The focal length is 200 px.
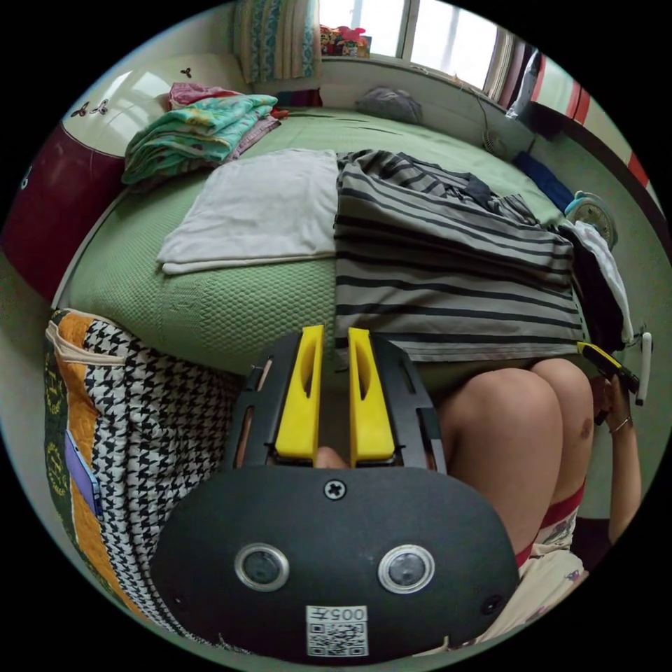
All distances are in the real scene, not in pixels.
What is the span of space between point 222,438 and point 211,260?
440 millimetres

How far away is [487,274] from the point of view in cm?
25.8

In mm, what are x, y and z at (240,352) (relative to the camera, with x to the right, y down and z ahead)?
(-131, 17, 239)

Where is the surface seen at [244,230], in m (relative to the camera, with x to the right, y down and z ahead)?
(-0.153, -0.175, 0.267)

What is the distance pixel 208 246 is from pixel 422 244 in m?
0.322

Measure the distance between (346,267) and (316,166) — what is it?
0.304 meters

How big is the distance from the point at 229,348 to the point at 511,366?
0.435m

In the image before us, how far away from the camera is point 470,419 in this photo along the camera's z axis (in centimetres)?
20.7

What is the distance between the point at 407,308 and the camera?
251 millimetres

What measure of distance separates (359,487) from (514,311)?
0.365 meters

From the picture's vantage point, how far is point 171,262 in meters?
0.220

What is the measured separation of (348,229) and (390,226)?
5.5 centimetres

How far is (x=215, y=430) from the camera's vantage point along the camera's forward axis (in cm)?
40.6

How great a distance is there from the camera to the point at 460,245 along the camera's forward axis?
0.230 m

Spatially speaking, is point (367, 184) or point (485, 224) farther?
point (485, 224)

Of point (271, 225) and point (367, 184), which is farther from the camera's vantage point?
point (271, 225)

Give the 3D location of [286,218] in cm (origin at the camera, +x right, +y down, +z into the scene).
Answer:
(-8.6, -19.6, 27.8)

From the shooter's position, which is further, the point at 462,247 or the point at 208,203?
the point at 208,203

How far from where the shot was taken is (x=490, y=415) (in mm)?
182

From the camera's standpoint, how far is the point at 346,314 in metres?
0.235

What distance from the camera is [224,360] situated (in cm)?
24.6
